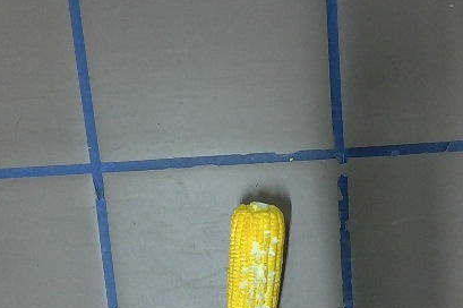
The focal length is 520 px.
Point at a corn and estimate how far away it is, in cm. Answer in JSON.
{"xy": [256, 224], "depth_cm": 48.0}
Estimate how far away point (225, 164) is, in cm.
50.4
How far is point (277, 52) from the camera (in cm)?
48.5
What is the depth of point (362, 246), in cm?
51.7
